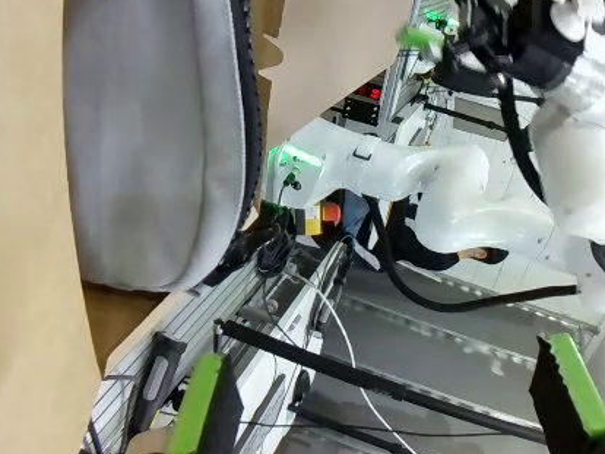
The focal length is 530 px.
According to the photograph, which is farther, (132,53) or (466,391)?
(466,391)

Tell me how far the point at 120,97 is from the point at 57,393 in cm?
13.2

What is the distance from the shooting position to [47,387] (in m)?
0.190

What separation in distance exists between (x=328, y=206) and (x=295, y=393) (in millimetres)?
618

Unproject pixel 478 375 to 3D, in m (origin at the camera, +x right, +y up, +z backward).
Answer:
(1.258, -1.088, -3.587)

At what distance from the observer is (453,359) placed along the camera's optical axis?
12.287 ft

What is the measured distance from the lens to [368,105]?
2.161m

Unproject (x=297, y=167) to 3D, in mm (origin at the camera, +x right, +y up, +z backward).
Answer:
(-11, 113, -998)

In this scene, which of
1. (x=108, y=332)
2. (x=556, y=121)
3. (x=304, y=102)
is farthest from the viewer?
(x=304, y=102)

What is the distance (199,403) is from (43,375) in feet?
0.342

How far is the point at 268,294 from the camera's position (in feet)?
3.921

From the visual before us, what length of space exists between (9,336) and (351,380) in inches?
23.74

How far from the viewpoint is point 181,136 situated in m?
0.225

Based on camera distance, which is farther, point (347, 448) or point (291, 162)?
point (347, 448)

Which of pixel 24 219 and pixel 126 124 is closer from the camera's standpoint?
pixel 24 219

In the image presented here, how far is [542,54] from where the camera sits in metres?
0.438

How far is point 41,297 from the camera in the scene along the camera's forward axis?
0.592 feet

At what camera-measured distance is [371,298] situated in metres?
4.337

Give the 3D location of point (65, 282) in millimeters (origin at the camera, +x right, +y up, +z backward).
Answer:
(-95, -22, -196)

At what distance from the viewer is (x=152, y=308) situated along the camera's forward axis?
0.287 meters

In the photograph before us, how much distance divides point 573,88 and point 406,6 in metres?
0.563

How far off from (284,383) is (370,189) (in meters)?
0.569

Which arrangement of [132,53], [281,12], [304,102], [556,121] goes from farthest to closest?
[304,102], [556,121], [281,12], [132,53]
